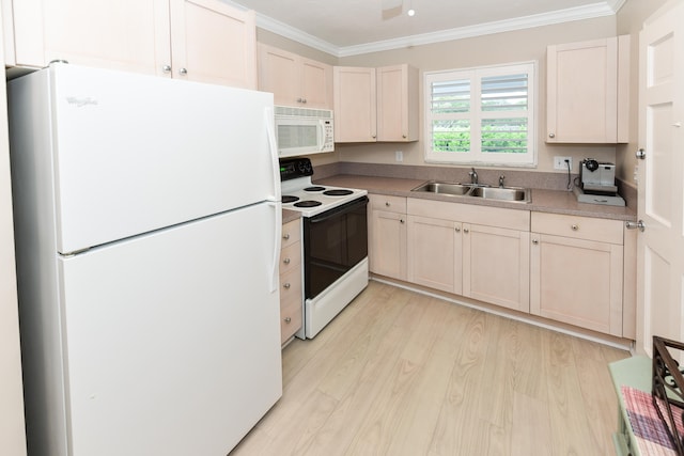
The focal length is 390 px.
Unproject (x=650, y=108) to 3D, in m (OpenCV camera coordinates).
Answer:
(1.41, -0.55, 1.77)

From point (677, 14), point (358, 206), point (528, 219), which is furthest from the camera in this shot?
point (358, 206)

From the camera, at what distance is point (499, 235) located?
2.80 metres

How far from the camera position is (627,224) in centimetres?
205

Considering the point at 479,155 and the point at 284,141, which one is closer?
the point at 284,141

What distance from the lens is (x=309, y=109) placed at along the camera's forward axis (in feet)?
9.72

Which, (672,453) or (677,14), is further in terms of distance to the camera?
(677,14)

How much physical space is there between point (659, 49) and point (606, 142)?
1.07 metres

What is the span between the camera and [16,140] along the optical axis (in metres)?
1.12

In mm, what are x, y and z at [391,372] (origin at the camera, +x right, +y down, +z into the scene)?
(293, 850, 2291)

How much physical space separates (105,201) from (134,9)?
36.7 inches

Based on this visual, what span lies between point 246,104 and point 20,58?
0.71 meters

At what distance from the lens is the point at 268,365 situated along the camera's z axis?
1854 mm

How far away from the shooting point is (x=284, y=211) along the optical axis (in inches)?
97.8

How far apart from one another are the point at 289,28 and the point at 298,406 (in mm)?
2914

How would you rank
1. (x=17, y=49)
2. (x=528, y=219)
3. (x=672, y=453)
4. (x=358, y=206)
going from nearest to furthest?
(x=672, y=453) < (x=17, y=49) < (x=528, y=219) < (x=358, y=206)

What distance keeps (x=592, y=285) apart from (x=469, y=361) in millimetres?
930

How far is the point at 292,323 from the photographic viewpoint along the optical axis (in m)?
2.49

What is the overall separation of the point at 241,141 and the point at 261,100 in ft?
0.73

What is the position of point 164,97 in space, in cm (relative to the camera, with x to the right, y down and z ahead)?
(-56, -41, 123)

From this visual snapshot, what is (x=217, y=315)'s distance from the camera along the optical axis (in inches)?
59.9

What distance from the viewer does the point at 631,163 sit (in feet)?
8.14

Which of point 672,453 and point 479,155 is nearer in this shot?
point 672,453
